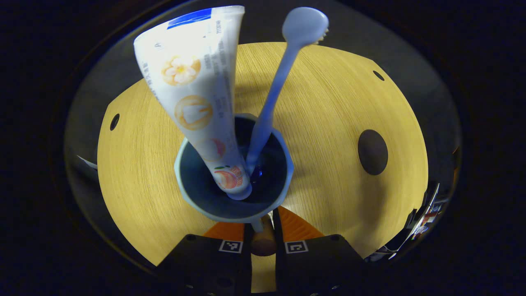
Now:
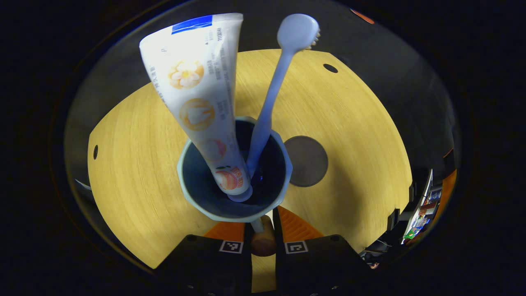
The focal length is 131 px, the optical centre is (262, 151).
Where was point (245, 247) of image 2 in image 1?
on the gripper
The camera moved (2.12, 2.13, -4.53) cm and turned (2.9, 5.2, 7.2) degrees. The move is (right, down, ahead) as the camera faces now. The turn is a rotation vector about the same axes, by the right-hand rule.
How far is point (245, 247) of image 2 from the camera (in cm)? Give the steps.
Same point in image 1: it moves with the camera, so can't triangulate
Estimated depth ~ 6.0 cm
